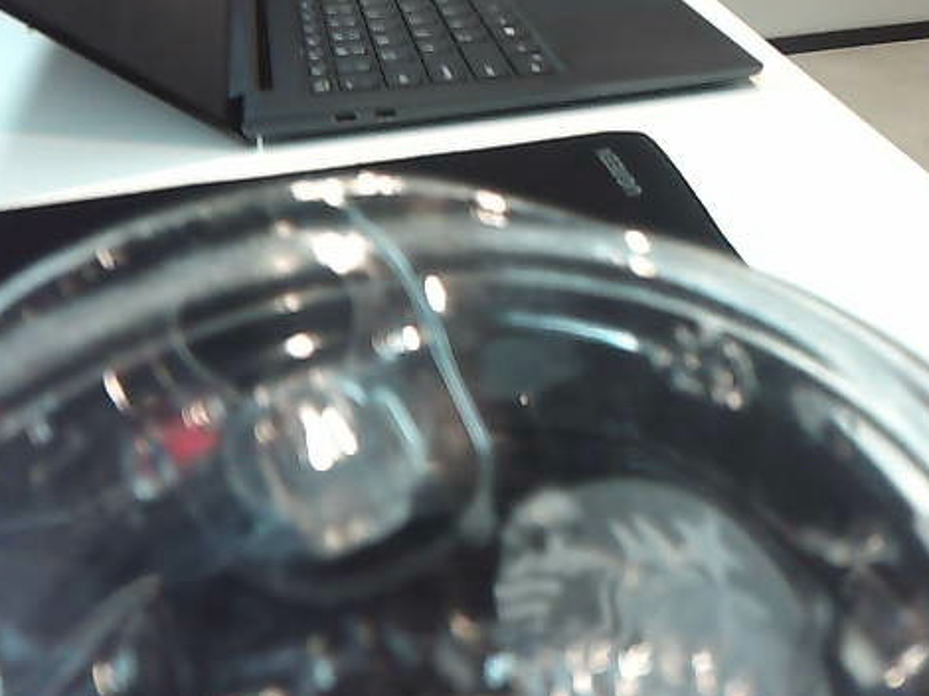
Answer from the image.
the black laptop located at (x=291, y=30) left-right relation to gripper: Left
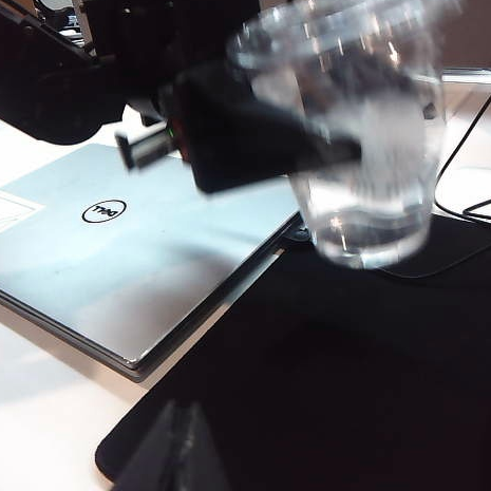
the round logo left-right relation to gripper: Left
